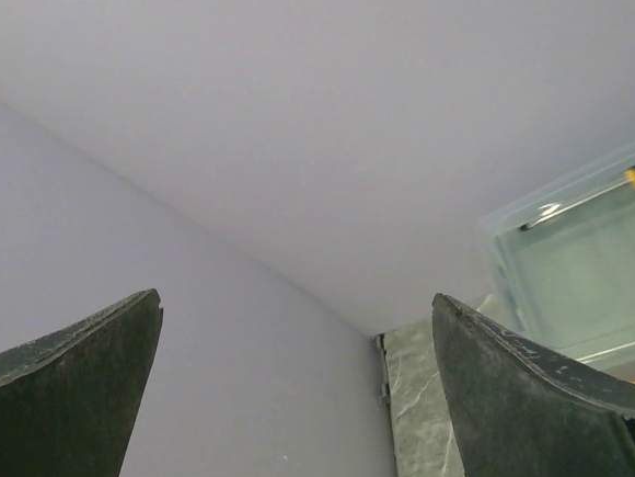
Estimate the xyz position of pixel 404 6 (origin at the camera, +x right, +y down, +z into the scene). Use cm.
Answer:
(7.1, -18.8, 38.5)

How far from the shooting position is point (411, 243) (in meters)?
0.617

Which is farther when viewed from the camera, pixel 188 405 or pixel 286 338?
pixel 286 338

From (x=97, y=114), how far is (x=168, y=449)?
322mm

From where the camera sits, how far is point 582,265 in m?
0.407

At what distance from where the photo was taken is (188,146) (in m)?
0.493

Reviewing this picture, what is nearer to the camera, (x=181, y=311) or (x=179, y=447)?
(x=179, y=447)

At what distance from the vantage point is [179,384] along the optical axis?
452 millimetres

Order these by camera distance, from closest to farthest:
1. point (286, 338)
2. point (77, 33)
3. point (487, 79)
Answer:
1. point (77, 33)
2. point (487, 79)
3. point (286, 338)

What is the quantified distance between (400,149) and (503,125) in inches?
4.07

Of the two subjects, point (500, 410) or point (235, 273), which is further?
point (235, 273)

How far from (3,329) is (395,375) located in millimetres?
535

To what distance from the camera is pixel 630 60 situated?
0.419 metres

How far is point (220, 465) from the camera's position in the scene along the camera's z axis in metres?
0.449

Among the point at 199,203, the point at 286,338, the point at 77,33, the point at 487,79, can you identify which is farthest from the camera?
the point at 286,338

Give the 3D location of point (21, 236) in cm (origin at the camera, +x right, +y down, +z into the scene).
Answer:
(-24.8, -0.2, 39.0)

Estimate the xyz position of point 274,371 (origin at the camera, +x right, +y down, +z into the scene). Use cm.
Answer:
(-5.3, 16.1, 57.0)

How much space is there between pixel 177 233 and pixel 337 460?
0.345 metres

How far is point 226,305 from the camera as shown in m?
0.554

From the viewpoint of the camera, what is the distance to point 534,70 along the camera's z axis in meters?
0.426

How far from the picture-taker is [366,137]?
1.594ft

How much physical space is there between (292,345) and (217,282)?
0.461 ft

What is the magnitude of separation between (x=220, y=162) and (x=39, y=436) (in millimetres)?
446
